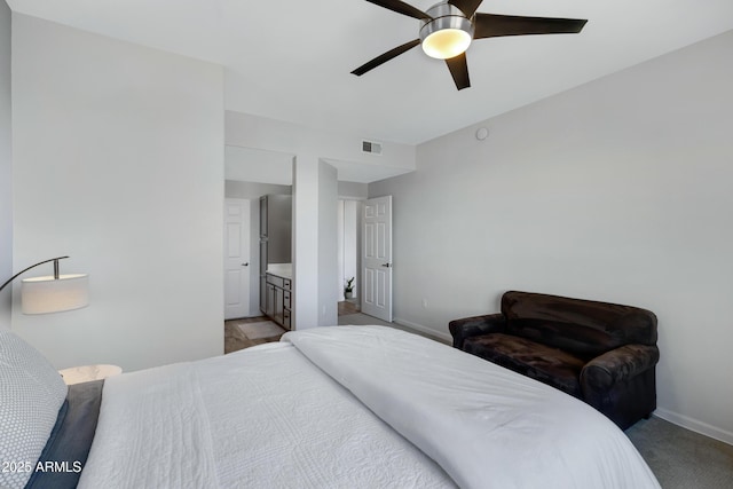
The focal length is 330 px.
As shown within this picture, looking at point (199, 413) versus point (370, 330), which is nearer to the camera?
point (199, 413)

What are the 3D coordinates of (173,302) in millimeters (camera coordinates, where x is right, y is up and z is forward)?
(-1436, -435, 2443)

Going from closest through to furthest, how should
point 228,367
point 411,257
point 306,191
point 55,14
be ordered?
point 228,367, point 55,14, point 306,191, point 411,257

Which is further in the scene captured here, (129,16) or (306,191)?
(306,191)

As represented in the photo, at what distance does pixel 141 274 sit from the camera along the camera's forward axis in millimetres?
2346

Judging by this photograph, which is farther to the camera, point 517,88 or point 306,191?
point 306,191

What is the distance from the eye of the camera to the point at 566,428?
1067 mm

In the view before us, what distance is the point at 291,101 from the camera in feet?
10.7

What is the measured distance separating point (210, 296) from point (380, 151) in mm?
2899

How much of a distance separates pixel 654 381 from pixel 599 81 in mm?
2461

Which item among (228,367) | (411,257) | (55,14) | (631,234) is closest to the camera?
(228,367)

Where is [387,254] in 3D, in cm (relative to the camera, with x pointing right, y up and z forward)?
(34, -16, 524)

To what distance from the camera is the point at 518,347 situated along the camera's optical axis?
9.09ft

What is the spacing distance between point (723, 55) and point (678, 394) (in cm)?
241

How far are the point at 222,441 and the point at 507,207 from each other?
3.39m

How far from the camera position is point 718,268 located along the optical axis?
7.37 feet

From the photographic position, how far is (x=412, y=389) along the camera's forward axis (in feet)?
4.08

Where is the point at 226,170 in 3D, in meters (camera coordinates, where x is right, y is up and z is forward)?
(-1.97, 1.05, 4.62)

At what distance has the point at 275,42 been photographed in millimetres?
2293

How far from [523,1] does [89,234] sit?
3067 mm

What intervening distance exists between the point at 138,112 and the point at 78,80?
361 mm

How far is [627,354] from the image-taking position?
7.28ft

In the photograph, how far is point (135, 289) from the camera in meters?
2.33
